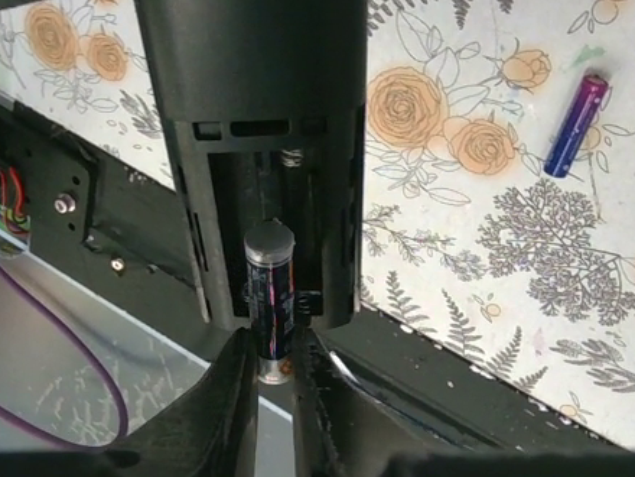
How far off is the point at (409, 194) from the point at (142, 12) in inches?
9.1
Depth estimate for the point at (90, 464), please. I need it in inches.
1.5
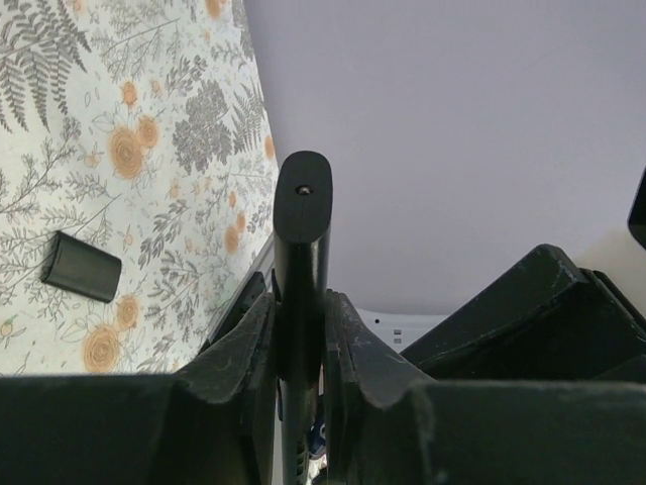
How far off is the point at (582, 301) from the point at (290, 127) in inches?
25.7
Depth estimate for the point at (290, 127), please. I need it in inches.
29.9
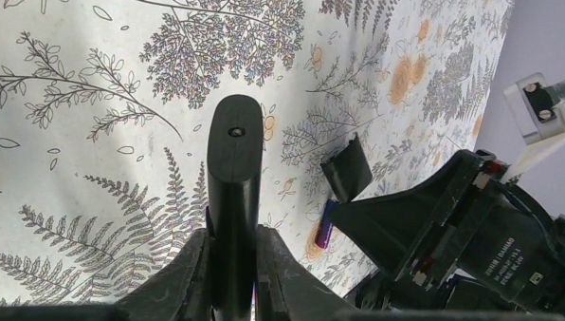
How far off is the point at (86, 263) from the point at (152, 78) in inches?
3.6
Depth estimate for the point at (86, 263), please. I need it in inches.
7.2
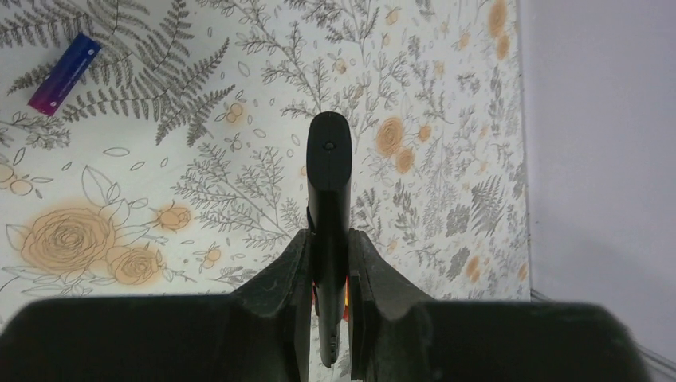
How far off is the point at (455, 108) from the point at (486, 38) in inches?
3.4
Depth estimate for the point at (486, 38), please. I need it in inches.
15.4
